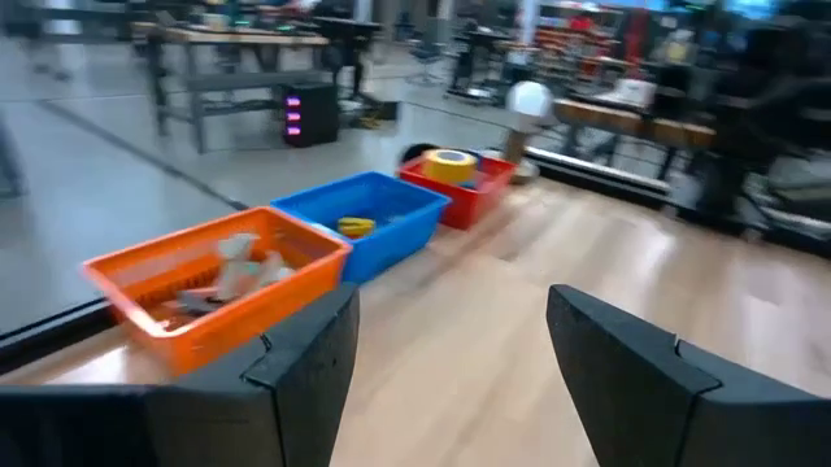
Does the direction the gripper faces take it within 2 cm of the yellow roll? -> No.
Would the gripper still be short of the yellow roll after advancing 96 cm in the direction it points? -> No.
